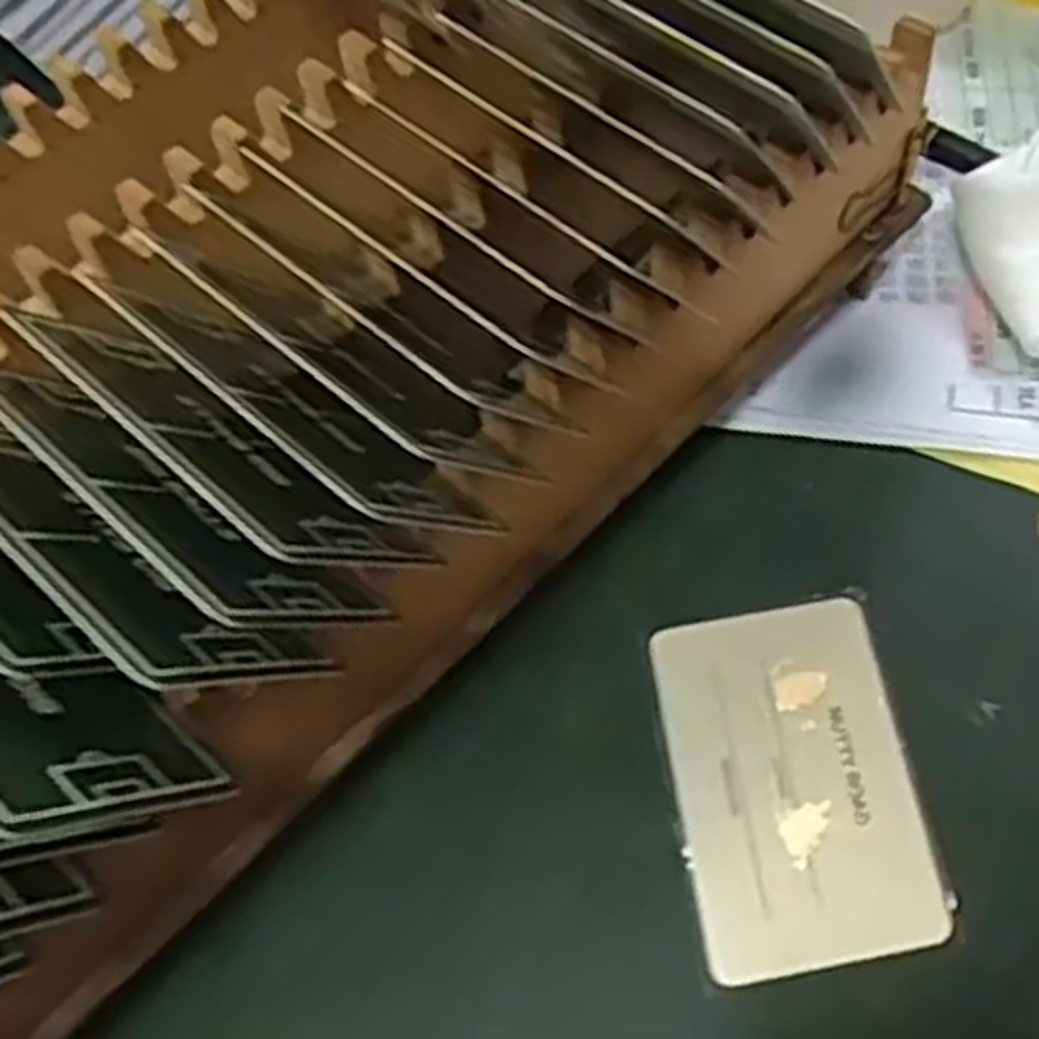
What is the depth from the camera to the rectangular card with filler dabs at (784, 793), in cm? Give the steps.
Edges: (762, 611), (837, 970)
True size across the line of sight ≈ 8.7 cm
Apparent size = √((837 - 762)² + (970 - 611)²) = 367 px
Focal length ≈ 1270 px
Distance = focal length × true size / apparent size = 1270 × 8.7 / 367 = 30.1 cm
